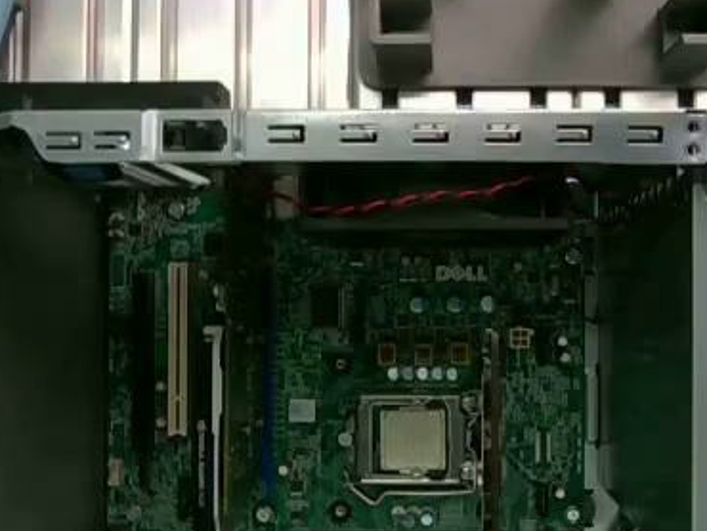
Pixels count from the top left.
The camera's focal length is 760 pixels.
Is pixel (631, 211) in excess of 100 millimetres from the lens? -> Yes
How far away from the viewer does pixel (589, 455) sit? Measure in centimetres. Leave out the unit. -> 37.9
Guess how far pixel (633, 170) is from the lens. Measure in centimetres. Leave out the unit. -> 24.4
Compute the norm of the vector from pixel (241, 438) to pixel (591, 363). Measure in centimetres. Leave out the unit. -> 17.7
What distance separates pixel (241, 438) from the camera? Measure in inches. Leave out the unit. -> 13.4
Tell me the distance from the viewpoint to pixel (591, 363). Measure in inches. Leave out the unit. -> 14.8
